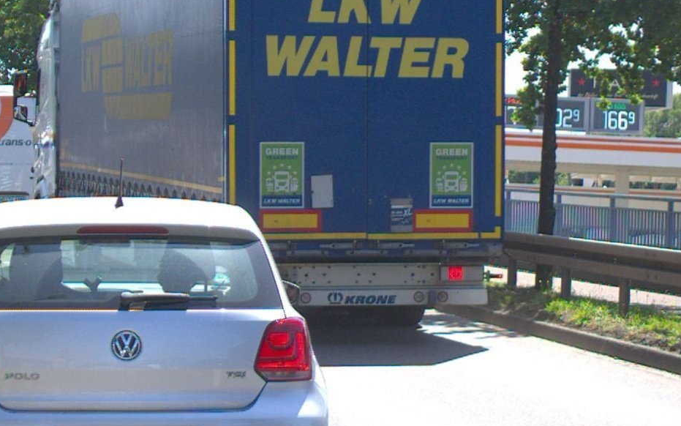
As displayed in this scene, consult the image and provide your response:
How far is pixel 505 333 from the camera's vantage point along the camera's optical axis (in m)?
24.0

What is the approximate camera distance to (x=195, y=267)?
33.7 ft

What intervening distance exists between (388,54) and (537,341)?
3.05 m

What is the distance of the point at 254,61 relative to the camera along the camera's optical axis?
22.0 meters

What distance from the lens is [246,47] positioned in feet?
72.1

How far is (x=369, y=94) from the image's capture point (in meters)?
22.2

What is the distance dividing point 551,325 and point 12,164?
2166cm

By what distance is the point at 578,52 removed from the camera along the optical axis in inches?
1113

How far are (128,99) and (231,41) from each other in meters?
7.70

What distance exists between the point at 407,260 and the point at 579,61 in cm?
494

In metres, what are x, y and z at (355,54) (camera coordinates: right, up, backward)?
(0.14, 1.39, -22.13)

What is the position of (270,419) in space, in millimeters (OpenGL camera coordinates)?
(-267, -780, -9553)

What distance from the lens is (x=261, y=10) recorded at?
80.1 feet

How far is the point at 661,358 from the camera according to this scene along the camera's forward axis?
67.7 ft

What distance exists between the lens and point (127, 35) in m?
30.1

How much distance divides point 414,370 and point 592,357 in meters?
2.25

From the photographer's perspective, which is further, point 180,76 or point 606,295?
point 606,295

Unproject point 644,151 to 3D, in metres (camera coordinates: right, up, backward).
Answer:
(8.83, 1.77, -73.64)

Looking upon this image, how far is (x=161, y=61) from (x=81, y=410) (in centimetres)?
1797
